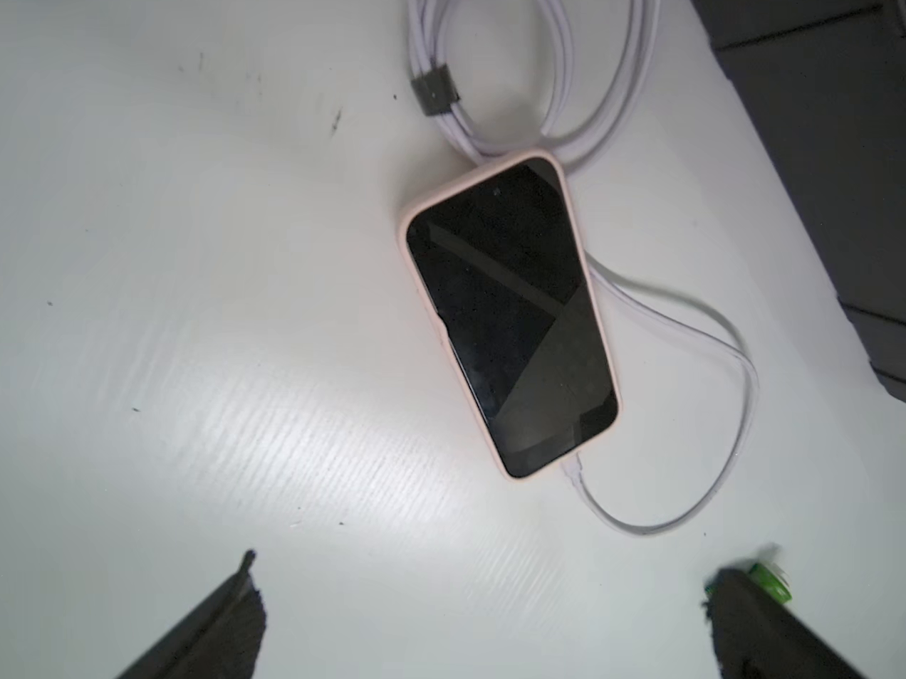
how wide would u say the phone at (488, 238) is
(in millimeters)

75mm

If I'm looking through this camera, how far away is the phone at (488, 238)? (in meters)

0.205m

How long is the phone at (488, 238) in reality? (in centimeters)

14.0cm

